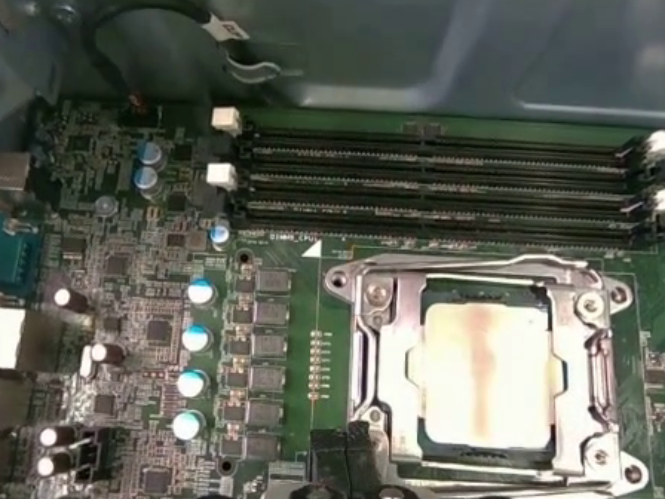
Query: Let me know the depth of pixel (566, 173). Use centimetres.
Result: Close to 20.9 centimetres.
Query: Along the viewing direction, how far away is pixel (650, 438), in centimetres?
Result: The camera is 19.2 centimetres from pixel (650, 438).
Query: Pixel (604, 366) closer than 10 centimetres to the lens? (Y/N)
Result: N
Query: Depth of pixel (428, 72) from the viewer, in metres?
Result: Maybe 0.193 metres.
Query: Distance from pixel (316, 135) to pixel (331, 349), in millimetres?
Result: Best guess: 75 millimetres.
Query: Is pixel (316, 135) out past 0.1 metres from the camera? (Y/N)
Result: Y
